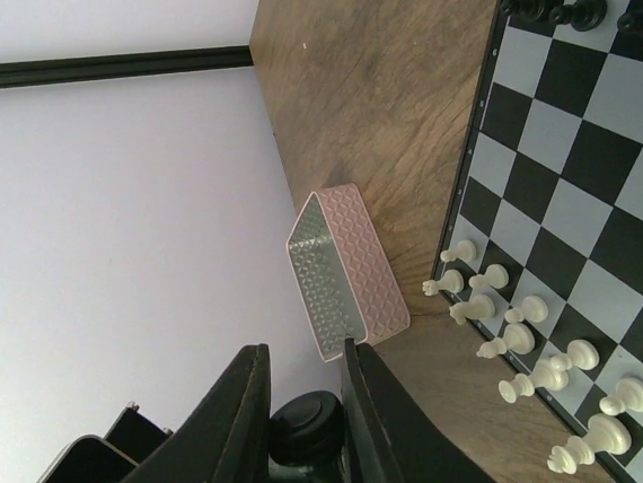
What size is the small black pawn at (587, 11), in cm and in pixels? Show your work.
True size ≈ 2.4 cm
Edges: (558, 24), (606, 4)
Size in the image = sqrt((606 - 558)^2 + (24 - 4)^2) = 52 px
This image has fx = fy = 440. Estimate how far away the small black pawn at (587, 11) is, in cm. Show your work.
Distance = focal length * true size / size in the image = 440 * 2.4 / 52 = 20.3 cm
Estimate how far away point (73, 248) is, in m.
0.682
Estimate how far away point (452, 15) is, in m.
0.308
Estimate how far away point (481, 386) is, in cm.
35.7
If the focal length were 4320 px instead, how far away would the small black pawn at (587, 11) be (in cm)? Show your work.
Distance = focal length * true size / size in the image = 4320 * 2.4 / 52 = 199.4 cm
